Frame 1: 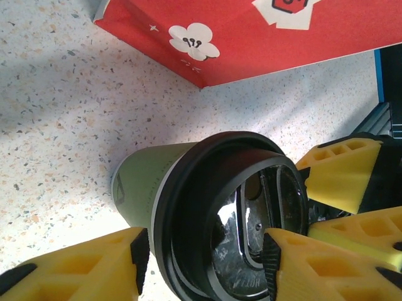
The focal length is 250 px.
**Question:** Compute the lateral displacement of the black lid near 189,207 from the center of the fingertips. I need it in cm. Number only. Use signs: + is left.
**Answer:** +0.6

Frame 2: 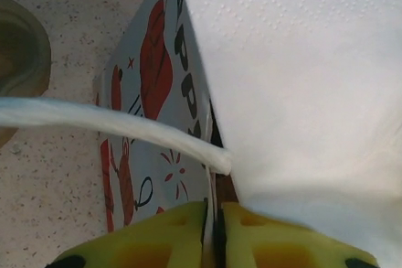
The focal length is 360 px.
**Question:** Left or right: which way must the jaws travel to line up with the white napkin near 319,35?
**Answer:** right

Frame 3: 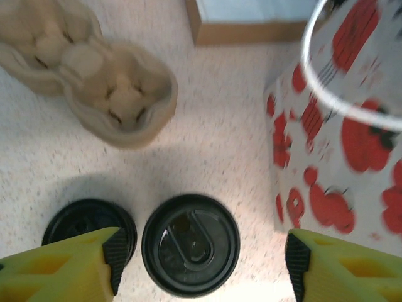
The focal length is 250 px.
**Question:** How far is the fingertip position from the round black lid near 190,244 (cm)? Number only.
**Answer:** 12.3

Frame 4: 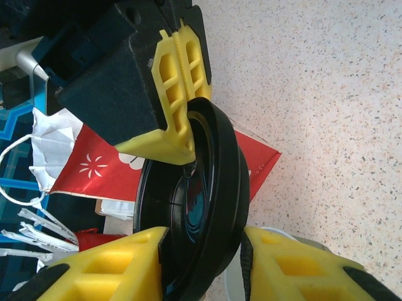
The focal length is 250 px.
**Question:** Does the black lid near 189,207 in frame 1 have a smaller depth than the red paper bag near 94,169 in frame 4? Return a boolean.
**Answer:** true

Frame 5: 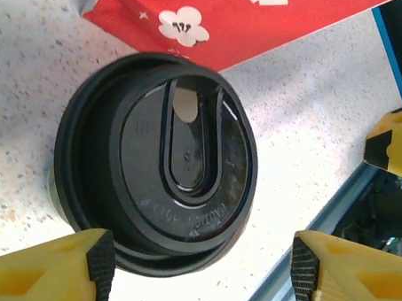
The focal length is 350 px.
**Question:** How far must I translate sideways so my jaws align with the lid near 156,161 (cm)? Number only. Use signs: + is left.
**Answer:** +1.6

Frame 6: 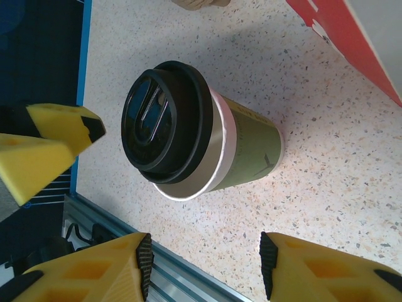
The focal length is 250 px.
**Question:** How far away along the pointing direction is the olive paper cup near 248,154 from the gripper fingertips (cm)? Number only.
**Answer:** 9.7

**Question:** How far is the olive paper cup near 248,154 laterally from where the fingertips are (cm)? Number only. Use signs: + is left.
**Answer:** -3.3

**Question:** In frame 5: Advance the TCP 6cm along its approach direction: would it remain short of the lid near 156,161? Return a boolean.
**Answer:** false

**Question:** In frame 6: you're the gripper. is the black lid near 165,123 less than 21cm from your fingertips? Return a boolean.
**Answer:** true

